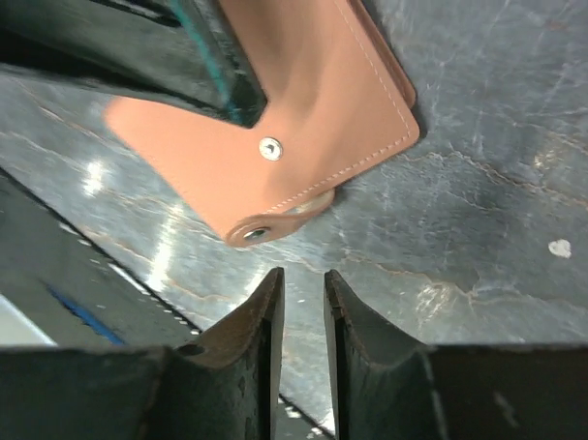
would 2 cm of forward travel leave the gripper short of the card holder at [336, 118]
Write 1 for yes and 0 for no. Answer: 1
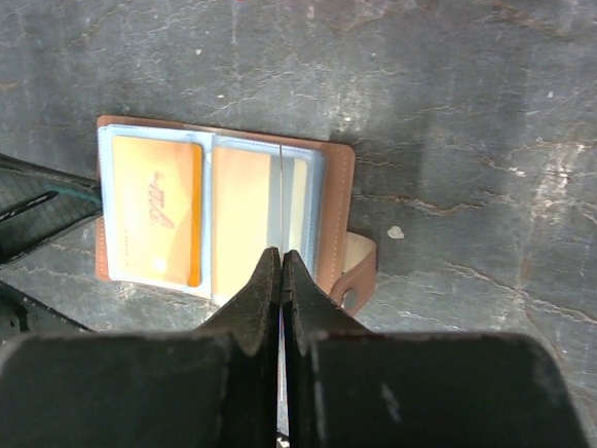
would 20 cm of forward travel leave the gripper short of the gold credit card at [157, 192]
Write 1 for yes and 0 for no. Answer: 0
